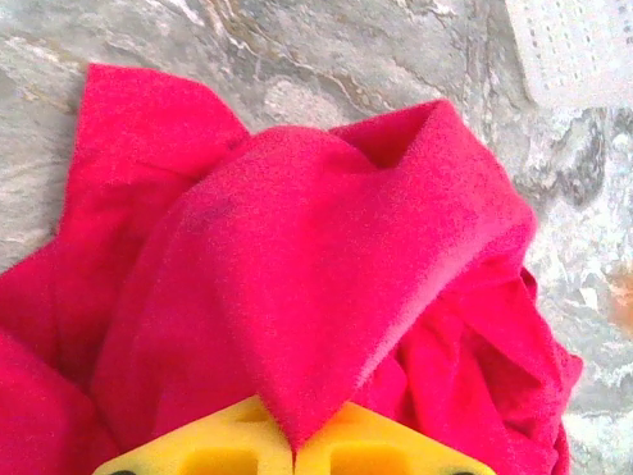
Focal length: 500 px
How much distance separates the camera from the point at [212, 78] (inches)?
9.2 in

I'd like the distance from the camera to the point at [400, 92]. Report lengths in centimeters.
32.2 cm

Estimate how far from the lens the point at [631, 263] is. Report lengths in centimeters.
53.5 cm

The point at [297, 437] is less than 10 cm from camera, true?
yes

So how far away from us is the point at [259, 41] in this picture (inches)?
10.0 in

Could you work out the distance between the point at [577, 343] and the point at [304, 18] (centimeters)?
35.5 cm

